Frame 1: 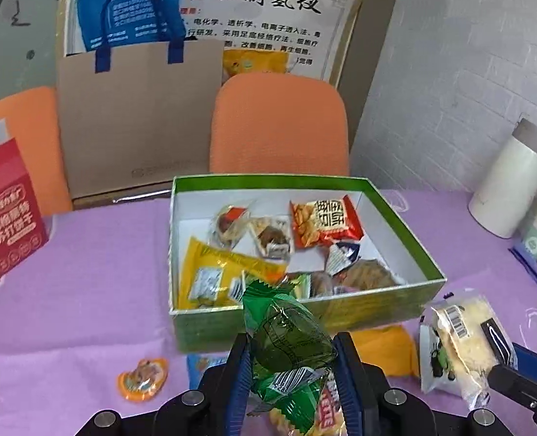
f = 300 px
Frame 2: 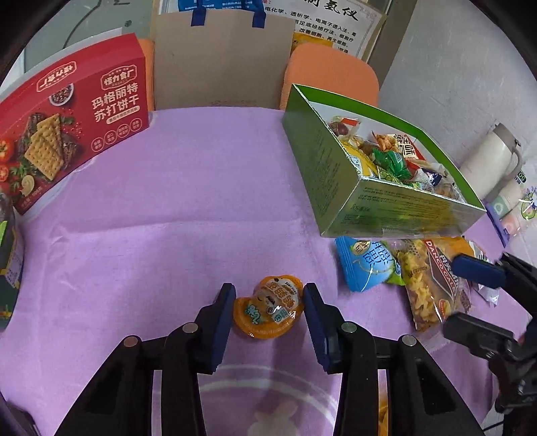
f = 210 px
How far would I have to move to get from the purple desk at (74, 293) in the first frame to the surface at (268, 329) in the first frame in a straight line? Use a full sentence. The surface at (268, 329) in the first frame lies at a distance from the purple desk at (74, 293) in the first frame of about 28.3 cm.
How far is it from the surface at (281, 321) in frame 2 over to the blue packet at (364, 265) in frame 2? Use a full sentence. The distance of the surface at (281, 321) in frame 2 from the blue packet at (364, 265) in frame 2 is about 7.4 cm.
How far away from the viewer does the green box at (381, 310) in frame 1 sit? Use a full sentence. From where the picture was taken, the green box at (381, 310) in frame 1 is about 27.3 cm away.
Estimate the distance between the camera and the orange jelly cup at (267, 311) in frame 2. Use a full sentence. The orange jelly cup at (267, 311) in frame 2 lies at roughly 10.8 cm from the camera.
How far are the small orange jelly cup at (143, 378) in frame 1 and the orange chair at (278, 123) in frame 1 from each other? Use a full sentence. distance from the small orange jelly cup at (143, 378) in frame 1 to the orange chair at (278, 123) in frame 1 is roughly 61.5 cm
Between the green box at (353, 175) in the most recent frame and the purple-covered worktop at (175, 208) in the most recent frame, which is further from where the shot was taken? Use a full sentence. Between the purple-covered worktop at (175, 208) in the most recent frame and the green box at (353, 175) in the most recent frame, the one lying at greater depth is the purple-covered worktop.
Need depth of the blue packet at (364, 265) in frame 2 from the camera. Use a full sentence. The blue packet at (364, 265) in frame 2 sits 13.8 cm from the camera.
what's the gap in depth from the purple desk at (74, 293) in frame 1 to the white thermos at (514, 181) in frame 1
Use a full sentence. How much farther the white thermos at (514, 181) in frame 1 is than the purple desk at (74, 293) in frame 1 from the camera: 16.2 cm.
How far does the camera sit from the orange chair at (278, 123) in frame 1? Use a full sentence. Measured from the camera, the orange chair at (278, 123) in frame 1 is 69.3 cm away.
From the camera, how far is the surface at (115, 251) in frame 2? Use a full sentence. The z-distance from the camera to the surface at (115, 251) in frame 2 is 12.5 cm.
